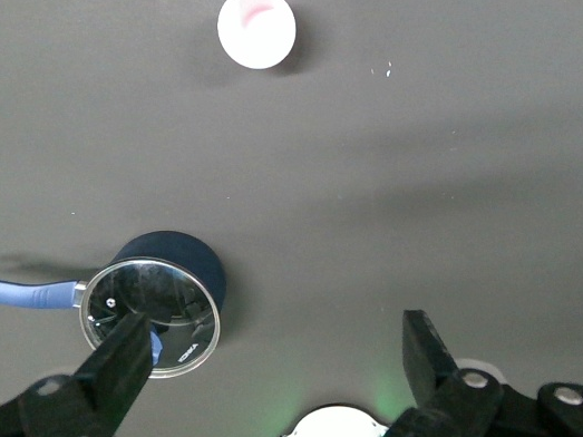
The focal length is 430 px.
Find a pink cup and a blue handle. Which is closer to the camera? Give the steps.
Pink cup: pixel (256, 28), depth ~ 46.6 cm
Blue handle: pixel (12, 291), depth ~ 53.0 cm
Compare the depths: 46.6 < 53.0
Closer: pink cup
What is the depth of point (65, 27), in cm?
49.7
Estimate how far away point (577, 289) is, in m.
0.602
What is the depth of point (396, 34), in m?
0.495
